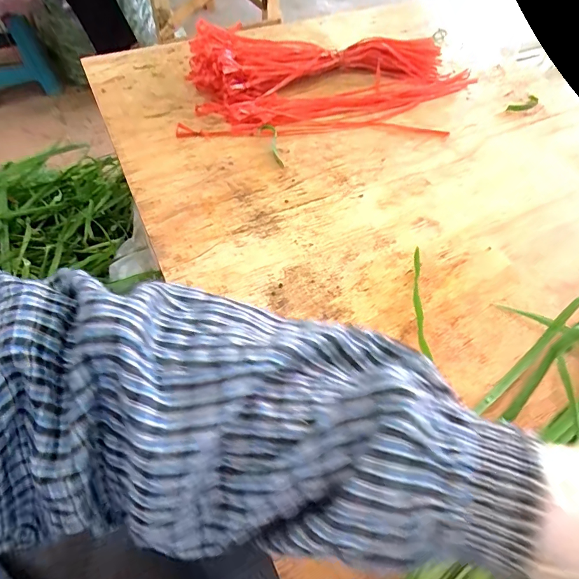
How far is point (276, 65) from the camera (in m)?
0.47
